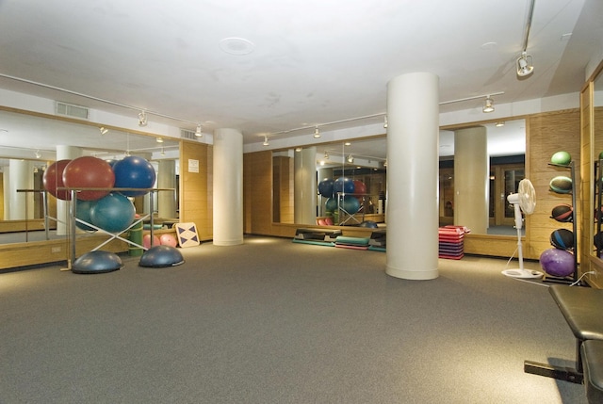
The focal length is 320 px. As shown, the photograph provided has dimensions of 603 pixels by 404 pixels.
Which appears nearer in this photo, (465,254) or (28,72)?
(28,72)

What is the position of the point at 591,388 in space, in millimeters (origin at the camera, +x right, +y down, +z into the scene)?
(949, 611, 1064)

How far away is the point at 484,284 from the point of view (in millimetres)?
4094

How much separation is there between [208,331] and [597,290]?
2.74m

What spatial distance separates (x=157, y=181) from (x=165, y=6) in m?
6.34

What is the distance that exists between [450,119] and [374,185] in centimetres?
247

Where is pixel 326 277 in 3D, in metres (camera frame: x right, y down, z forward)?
(0.35, 1.05, 4.51)

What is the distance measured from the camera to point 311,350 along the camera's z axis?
91.6 inches

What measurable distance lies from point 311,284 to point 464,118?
4.47 m

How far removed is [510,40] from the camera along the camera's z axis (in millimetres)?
3555

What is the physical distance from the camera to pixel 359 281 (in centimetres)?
429

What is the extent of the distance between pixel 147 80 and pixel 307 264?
370cm

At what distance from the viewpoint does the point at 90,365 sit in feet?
6.97

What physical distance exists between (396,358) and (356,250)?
460cm

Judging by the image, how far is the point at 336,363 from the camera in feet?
7.02

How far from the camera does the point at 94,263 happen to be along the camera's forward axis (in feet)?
15.8

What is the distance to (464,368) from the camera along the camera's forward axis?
2104 mm

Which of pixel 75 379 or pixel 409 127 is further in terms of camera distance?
pixel 409 127

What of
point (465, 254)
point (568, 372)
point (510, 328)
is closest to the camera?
point (568, 372)

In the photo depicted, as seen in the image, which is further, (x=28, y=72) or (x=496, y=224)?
(x=496, y=224)

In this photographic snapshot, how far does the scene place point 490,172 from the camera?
22.4 ft

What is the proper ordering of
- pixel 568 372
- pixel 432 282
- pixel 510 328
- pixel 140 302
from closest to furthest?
pixel 568 372, pixel 510 328, pixel 140 302, pixel 432 282

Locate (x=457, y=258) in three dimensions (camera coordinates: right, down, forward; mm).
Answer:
(2758, 1000, 5746)
